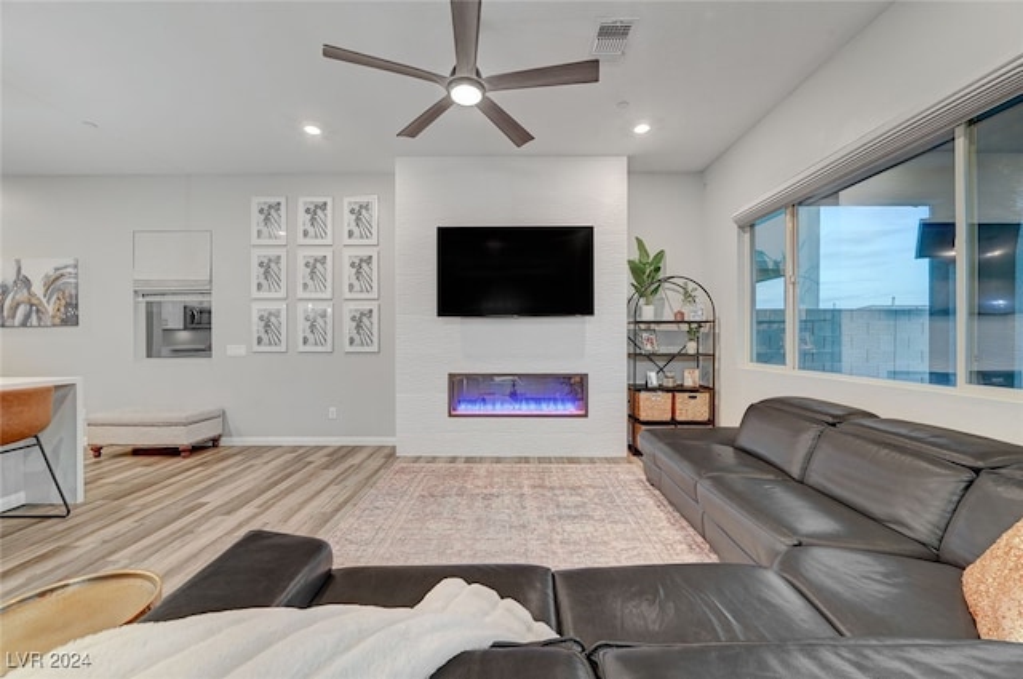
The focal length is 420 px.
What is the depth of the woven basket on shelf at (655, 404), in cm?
414.5
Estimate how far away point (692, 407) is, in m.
4.152
